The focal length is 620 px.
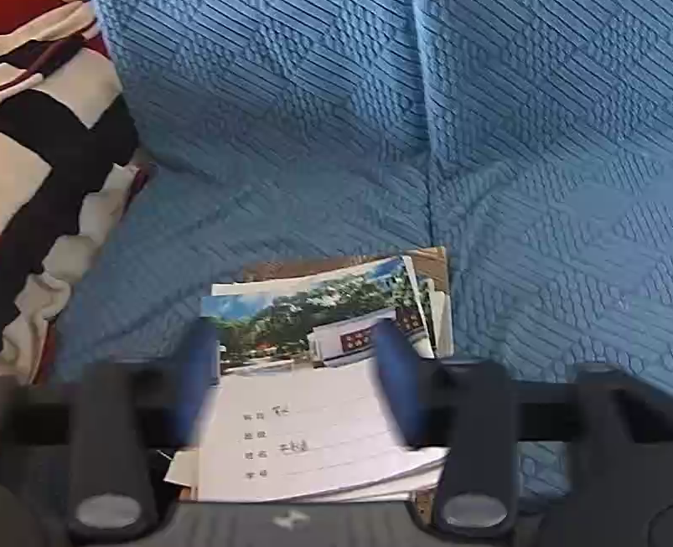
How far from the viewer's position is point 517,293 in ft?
1.77

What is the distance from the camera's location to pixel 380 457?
40.5cm

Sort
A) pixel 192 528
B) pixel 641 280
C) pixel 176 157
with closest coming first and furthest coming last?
pixel 192 528 → pixel 641 280 → pixel 176 157

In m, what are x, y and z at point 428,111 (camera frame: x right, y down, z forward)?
(0.093, -0.159, 0.603)

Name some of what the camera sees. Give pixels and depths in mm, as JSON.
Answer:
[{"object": "cushion", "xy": [619, 286], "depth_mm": 515}]

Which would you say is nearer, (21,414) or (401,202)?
(21,414)

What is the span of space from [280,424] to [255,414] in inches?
0.94

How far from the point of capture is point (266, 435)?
0.44m

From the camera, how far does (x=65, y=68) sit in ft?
2.10

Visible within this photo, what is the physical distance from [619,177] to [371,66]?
289mm

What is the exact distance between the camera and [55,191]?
0.60 metres

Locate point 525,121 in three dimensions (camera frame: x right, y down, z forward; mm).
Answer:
(198, -154, 615)

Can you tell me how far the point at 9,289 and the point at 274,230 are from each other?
278 millimetres

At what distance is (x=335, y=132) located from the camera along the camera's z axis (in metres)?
0.66

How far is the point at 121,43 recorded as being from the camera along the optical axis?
63.0 cm

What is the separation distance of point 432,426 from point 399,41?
552 millimetres

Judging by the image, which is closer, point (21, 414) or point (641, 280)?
point (21, 414)

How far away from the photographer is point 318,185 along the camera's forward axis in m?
0.67
